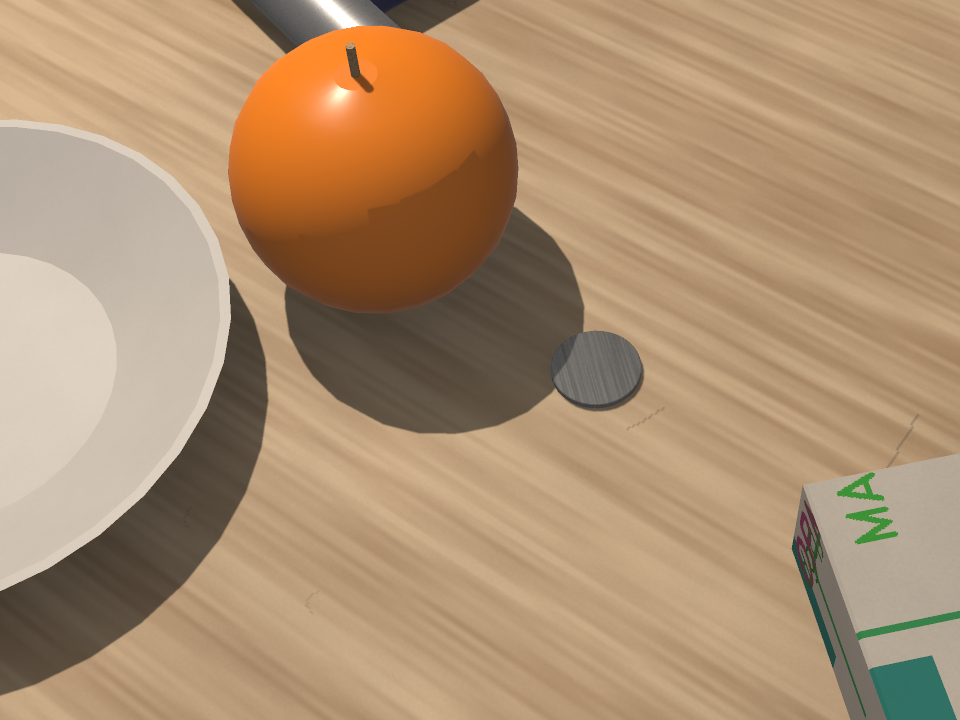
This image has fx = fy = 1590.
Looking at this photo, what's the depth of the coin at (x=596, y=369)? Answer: 44.3 centimetres
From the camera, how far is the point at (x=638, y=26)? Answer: 52.3 centimetres
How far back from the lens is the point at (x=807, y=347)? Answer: 44.4 centimetres
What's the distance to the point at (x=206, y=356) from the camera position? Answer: 43.1 centimetres
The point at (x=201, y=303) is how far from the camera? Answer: 44.5 centimetres
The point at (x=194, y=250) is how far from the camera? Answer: 45.5 centimetres
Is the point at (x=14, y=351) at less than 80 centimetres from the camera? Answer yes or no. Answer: yes
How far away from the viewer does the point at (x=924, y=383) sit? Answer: 43.5 centimetres
